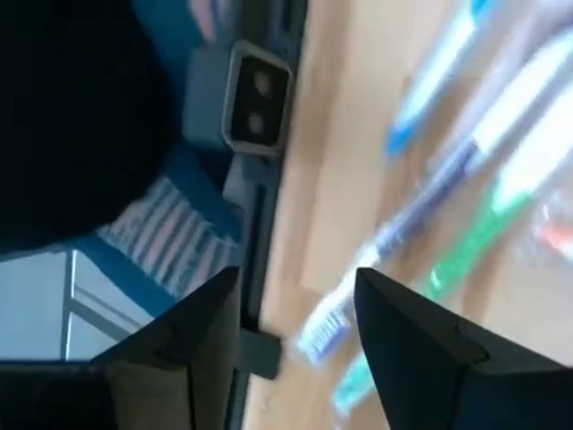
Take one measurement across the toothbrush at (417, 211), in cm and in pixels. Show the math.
True span ≈ 18.1 cm
Edges: (304, 352), (569, 25)
Apparent span = √((569 − 304)² + (352 − 25)²) = 421 px
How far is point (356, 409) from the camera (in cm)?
19.6
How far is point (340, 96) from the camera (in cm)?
18.8
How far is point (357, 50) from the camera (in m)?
0.181
